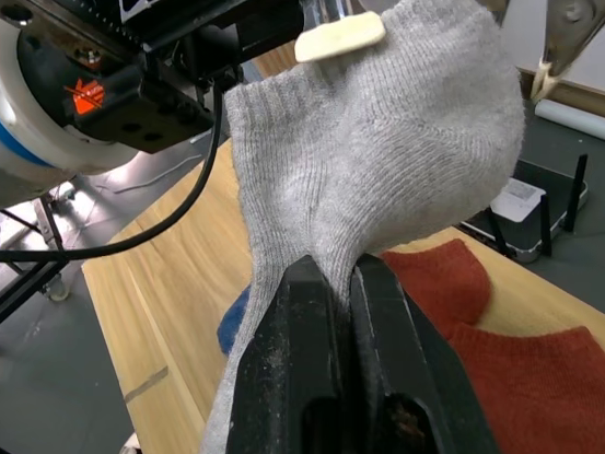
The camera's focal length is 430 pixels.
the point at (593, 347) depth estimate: 24.1 cm
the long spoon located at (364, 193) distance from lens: not in this picture
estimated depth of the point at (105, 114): 12.7 cm
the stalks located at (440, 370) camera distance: not visible
